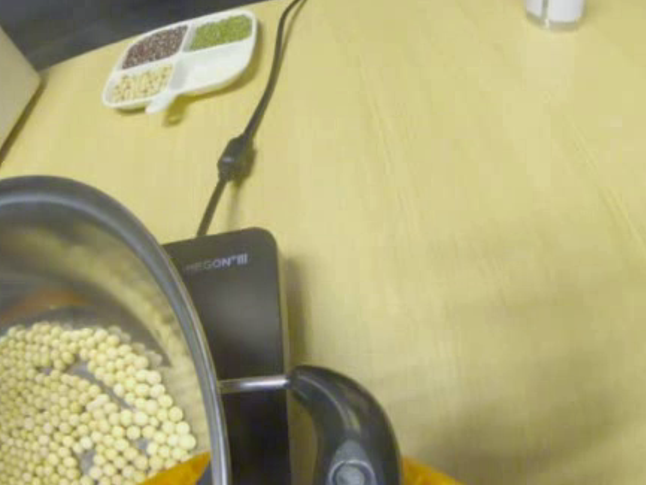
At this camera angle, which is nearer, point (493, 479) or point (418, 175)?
point (493, 479)

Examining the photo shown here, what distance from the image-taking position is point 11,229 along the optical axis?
0.18m

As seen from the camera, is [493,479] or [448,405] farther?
[448,405]

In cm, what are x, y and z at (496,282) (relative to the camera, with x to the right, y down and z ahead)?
(9.6, 2.5, 25.4)

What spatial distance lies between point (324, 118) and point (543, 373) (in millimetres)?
259

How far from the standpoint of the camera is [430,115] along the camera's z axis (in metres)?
0.34

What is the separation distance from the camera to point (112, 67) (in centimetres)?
48.6

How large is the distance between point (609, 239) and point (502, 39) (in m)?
0.26

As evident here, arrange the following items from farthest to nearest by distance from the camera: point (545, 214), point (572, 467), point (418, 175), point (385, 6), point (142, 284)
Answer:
point (385, 6) → point (418, 175) → point (545, 214) → point (572, 467) → point (142, 284)

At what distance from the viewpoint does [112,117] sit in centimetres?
41.9

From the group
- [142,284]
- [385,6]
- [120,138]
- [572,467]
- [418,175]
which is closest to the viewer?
[142,284]

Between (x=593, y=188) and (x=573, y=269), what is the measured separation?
0.241 ft

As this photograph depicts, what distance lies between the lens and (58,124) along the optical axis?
43.6 cm

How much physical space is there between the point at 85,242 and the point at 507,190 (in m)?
0.25

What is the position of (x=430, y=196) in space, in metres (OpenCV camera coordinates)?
(0.068, -0.033, 0.298)

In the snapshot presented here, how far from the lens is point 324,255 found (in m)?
0.29

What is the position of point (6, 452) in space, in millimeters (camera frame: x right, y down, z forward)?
(-155, 118, 178)

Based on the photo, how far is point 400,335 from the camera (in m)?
0.25

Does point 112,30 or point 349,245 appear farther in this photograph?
point 112,30

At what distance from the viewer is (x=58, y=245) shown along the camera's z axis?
0.615 ft

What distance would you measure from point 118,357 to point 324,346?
10.7 centimetres

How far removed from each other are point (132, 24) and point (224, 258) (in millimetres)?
518

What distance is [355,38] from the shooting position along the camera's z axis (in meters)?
0.43
